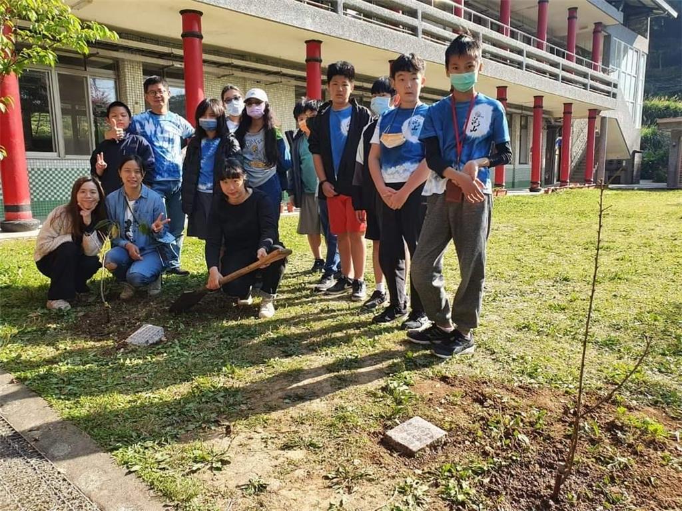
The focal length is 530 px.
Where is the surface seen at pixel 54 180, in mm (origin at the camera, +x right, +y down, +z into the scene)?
(-4937, -1296, 9117)

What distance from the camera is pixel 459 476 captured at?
6.43ft

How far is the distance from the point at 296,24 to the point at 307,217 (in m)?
5.46

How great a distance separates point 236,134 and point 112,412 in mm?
2502

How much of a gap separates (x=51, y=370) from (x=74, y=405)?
21.2 inches

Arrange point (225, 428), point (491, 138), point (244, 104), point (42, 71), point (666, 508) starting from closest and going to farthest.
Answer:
point (666, 508) < point (225, 428) < point (491, 138) < point (244, 104) < point (42, 71)

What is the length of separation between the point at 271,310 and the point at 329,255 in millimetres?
1112

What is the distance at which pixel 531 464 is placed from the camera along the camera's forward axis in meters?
2.03

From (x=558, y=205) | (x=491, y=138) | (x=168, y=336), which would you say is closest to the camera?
(x=491, y=138)

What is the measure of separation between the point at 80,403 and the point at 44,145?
800 centimetres

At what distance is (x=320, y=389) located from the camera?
2.71 metres

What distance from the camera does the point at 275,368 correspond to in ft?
9.79

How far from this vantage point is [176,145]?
195 inches

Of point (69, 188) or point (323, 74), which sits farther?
point (323, 74)

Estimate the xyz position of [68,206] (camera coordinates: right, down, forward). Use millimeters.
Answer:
(-2159, -390, 4191)

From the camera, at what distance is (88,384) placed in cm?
281

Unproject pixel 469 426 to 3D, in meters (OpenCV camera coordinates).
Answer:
(0.56, 0.74, 2.30)

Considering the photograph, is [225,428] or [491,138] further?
[491,138]

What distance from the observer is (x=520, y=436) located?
2.18 metres

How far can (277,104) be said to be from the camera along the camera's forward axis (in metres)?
12.9

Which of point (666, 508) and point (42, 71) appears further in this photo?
point (42, 71)

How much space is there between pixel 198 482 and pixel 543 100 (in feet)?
68.3

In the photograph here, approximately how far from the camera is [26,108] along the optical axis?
8.77 m
